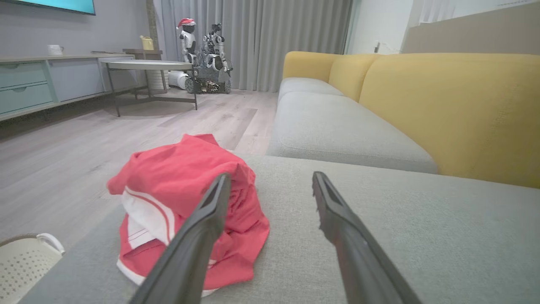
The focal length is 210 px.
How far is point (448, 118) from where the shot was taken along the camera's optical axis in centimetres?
68.9

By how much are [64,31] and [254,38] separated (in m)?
2.411

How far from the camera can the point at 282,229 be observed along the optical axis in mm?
287

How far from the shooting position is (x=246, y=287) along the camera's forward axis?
217 mm

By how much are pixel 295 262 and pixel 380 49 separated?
7.773 ft

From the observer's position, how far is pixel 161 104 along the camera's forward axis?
2.305 meters

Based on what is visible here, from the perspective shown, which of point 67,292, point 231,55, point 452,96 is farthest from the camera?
point 231,55

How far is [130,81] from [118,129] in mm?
1106

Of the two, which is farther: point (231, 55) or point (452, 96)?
point (231, 55)

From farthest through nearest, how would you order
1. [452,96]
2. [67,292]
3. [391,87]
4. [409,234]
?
[391,87] → [452,96] → [409,234] → [67,292]

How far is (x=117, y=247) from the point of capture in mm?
253

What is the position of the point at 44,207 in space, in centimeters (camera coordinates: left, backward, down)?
(91.8, -79.1, 18.8)

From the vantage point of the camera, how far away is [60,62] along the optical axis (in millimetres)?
1532

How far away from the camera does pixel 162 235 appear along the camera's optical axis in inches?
8.91

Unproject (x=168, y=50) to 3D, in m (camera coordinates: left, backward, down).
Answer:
(1.755, -3.521, -1.926)

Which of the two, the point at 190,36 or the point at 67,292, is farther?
the point at 190,36

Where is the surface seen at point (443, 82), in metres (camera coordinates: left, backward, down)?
(-0.639, -0.734, -0.289)

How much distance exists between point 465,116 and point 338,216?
32.32 inches

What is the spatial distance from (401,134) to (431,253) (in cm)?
68.8

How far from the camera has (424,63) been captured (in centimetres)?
88.8

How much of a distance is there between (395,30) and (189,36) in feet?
9.197

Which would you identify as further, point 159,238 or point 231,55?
point 231,55

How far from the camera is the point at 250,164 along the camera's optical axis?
461 mm
